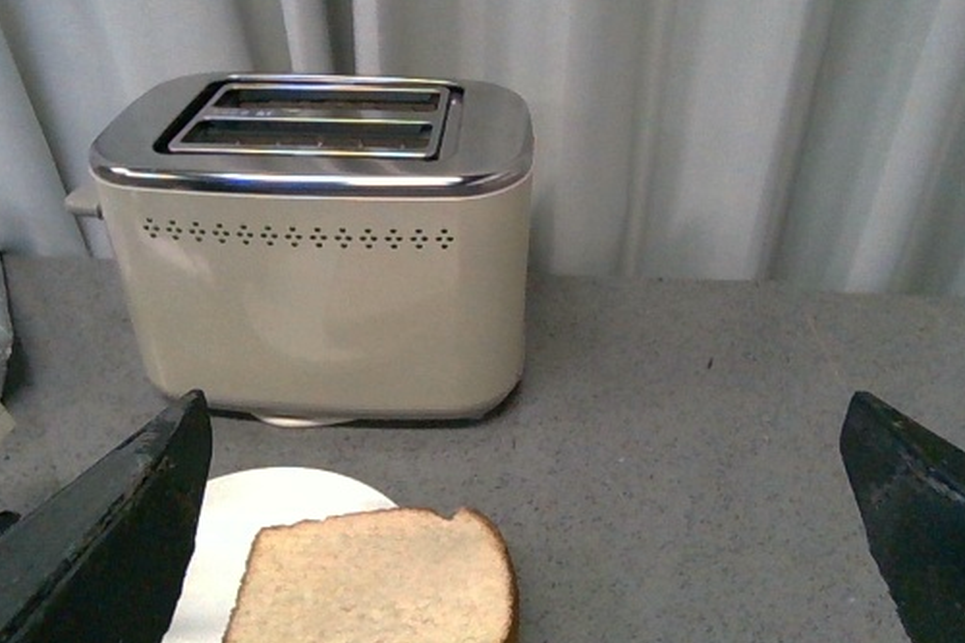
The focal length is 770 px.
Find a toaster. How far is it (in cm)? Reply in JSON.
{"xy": [319, 230], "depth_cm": 41.1}
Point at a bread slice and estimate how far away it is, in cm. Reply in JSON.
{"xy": [383, 601], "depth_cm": 35.8}
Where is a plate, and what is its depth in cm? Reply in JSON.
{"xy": [259, 499], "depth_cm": 43.3}
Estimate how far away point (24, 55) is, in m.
0.613
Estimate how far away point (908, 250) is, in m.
0.625
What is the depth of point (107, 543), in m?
0.074
